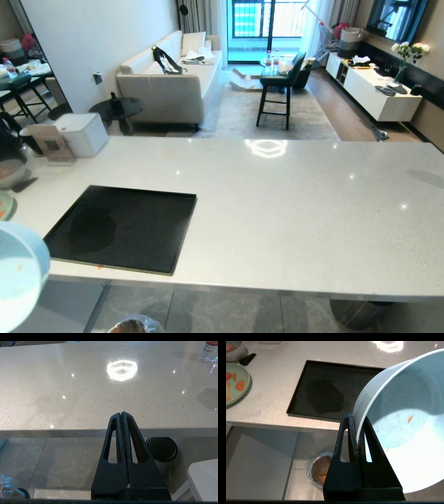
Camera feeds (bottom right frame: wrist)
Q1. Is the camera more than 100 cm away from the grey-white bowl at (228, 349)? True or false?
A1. False.

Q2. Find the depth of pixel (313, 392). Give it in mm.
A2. Its depth is about 508 mm.

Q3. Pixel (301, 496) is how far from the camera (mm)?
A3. 1108 mm or so.

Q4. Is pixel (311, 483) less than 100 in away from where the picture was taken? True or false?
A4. True.

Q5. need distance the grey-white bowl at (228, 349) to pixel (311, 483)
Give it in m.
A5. About 0.967 m apart.

